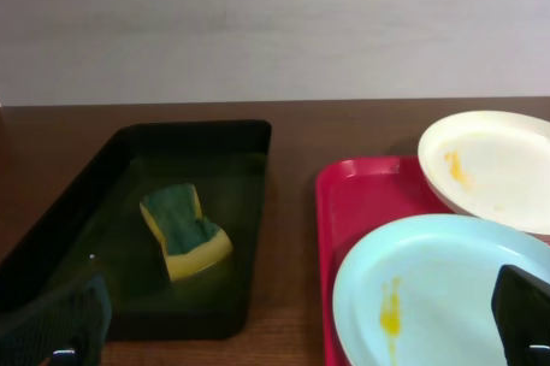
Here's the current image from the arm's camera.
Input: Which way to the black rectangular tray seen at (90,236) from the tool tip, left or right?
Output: Going by the photo, left.
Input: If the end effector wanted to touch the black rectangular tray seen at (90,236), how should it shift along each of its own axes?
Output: Move 19.9 cm left, 15.9 cm down and 22.0 cm forward.
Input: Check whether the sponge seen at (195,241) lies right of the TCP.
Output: nope
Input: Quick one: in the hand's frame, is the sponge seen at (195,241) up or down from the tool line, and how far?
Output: The TCP, moving up or down in the tool frame to center on the sponge seen at (195,241), needs to go 13.4 cm down.
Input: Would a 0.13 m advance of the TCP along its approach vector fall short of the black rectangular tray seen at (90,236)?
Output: yep
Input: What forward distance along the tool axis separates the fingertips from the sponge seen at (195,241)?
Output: 18.3 cm forward.
